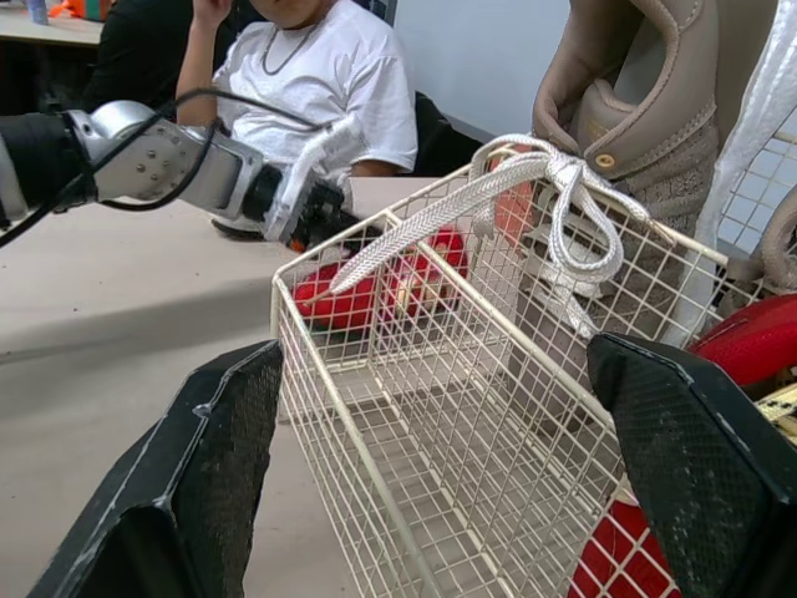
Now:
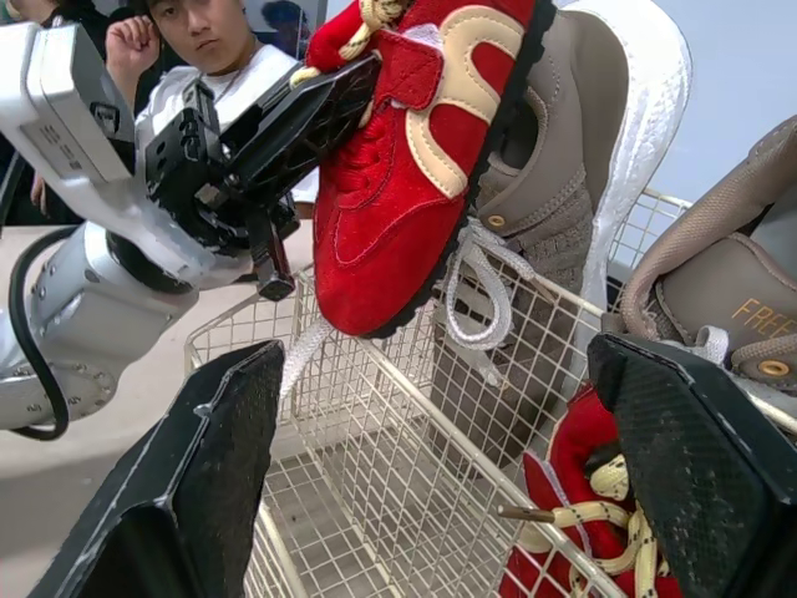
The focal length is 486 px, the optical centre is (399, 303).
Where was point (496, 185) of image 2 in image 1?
[607, 122]
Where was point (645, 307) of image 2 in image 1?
[787, 249]
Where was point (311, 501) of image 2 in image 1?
[393, 441]
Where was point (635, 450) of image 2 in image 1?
on the gripper
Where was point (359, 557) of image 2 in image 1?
[436, 500]
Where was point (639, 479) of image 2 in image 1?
on the gripper
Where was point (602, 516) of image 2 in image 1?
hidden
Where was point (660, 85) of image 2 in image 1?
out of view
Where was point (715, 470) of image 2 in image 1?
on the gripper
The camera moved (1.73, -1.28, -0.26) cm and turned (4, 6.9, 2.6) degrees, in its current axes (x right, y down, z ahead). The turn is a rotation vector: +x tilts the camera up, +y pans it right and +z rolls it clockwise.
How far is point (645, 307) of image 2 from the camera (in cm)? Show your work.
In image 1: (787, 249)
Lens distortion: too large to triangulate
Estimated depth: about 17.0 cm
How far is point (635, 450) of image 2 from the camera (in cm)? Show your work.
In image 1: it moves with the camera, so can't triangulate
Estimated depth: about 8.7 cm
